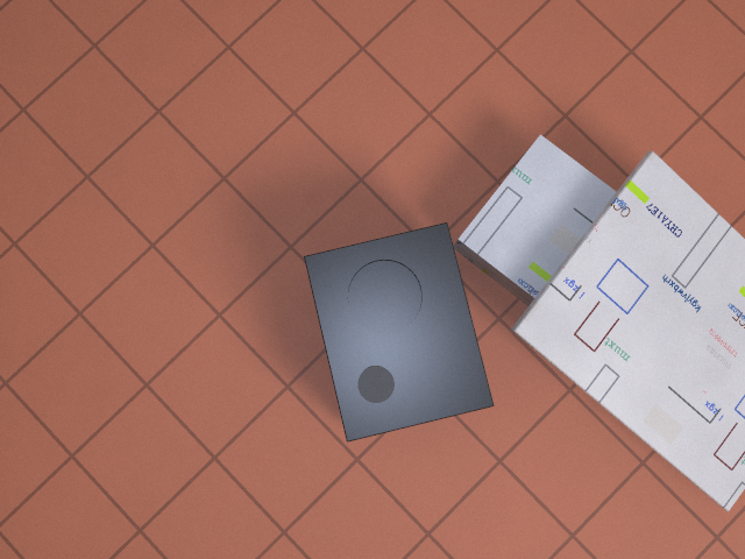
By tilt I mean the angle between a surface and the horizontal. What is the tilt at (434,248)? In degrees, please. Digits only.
0
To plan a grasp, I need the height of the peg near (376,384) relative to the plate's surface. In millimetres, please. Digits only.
29
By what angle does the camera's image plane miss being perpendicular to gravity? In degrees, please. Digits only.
6
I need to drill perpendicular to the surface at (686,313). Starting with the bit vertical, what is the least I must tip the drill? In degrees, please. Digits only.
15
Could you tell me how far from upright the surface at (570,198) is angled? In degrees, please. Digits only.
90
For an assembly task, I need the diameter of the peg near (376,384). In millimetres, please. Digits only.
13
